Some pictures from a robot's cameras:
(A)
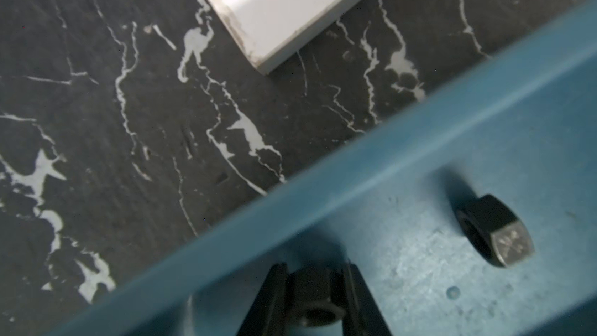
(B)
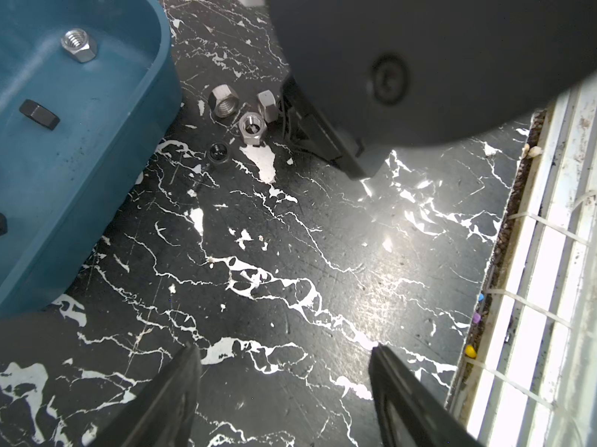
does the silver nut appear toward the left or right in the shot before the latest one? Right
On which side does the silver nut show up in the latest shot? Left
